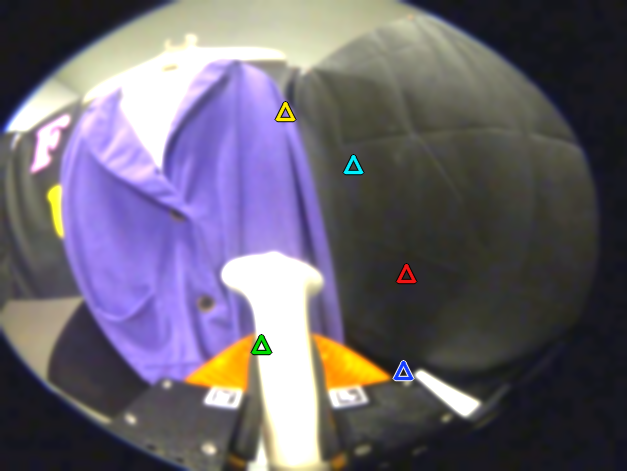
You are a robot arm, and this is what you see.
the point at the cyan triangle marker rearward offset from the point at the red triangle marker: 13 cm
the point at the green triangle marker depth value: 11 cm
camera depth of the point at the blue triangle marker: 60 cm
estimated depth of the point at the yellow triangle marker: 25 cm
